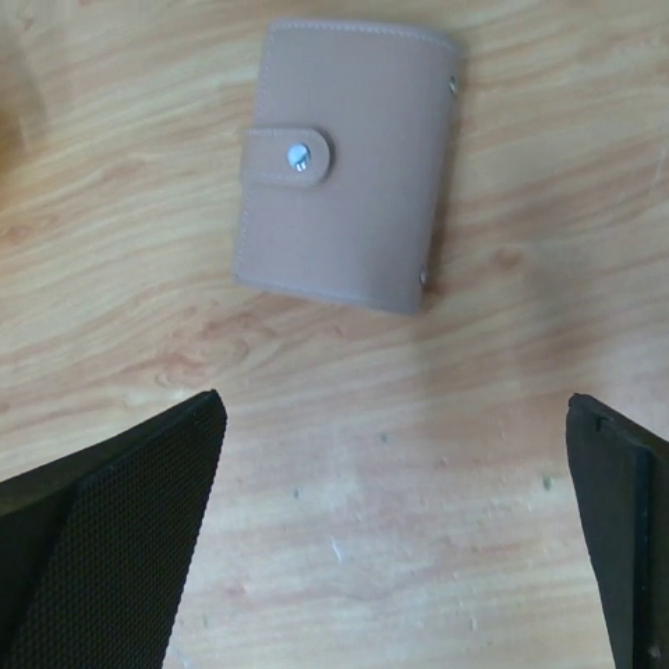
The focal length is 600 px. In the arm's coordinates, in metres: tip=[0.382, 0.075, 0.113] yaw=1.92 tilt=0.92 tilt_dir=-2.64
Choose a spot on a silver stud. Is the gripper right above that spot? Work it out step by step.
Silver stud: pixel (298, 152)
Going straight down, the gripper lands at: (450, 388)
Error right in the picture ≈ -0.052 m
Error up in the picture ≈ 0.088 m
Picture right, in the arm's axes = (cos(yaw), sin(yaw)) = (cos(1.92), sin(1.92)) = (-0.342, 0.940)
Picture up, in the arm's axes = (-sin(yaw), cos(yaw)) = (-0.940, -0.342)
Move = error right × picture right + error up × picture up = -0.052 × (-0.342, 0.940) + 0.088 × (-0.940, -0.342) = (-0.065, -0.079) m
New position = tip + move = (0.382, 0.075) + (-0.065, -0.079) = (0.317, -0.004) m
Length of the move = √((-0.065)² + (-0.079)²) = 0.102 m
Lined up (within 0.02 m)? 0.102 ≥ 0.02, so no
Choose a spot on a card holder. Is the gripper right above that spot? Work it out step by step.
Card holder: pixel (356, 91)
Going straight down, the gripper lands at: (450, 388)
Error right in the picture ≈ -0.030 m
Error up in the picture ≈ 0.110 m
Picture right, in the arm's axes = (cos(yaw), sin(yaw)) = (cos(1.92), sin(1.92)) = (-0.342, 0.940)
Picture up, in the arm's axes = (-sin(yaw), cos(yaw)) = (-0.940, -0.342)
Move = error right × picture right + error up × picture up = -0.030 × (-0.342, 0.940) + 0.110 × (-0.940, -0.342) = (-0.093, -0.066) m
New position = tip + move = (0.382, 0.075) + (-0.093, -0.066) = (0.289, 0.009) m
Length of the move = √((-0.093)² + (-0.066)²) = 0.114 m
Lined up (within 0.02 m)? 0.114 ≥ 0.02, so no
